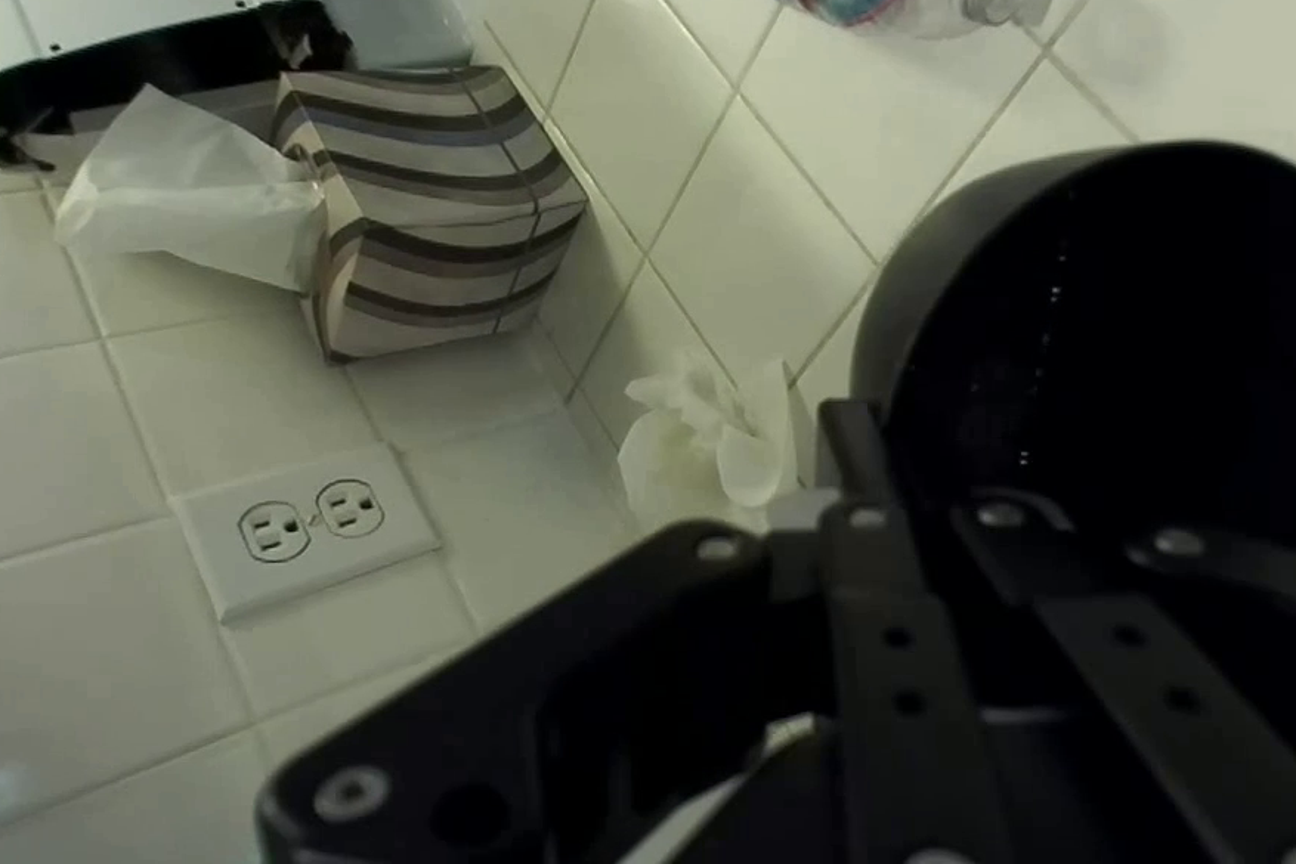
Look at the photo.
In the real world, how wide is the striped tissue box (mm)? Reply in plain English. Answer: Somewhere near 130 millimetres.
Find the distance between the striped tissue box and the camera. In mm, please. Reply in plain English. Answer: Looks like 553 millimetres.
